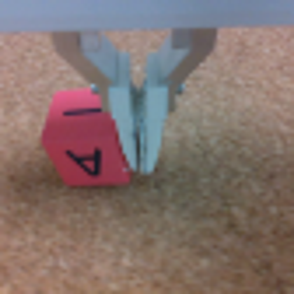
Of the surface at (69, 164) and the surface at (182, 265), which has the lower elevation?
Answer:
It's the surface at (182, 265).
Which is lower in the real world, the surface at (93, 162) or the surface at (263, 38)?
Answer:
The surface at (263, 38) is lower.
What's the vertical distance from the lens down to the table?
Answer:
It's 6.3 inches up.
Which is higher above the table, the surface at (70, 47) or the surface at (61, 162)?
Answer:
The surface at (70, 47) is higher.
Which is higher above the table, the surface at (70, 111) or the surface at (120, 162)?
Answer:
The surface at (70, 111) is higher.
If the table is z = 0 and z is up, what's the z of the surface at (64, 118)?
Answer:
It's 1.6 inches up.
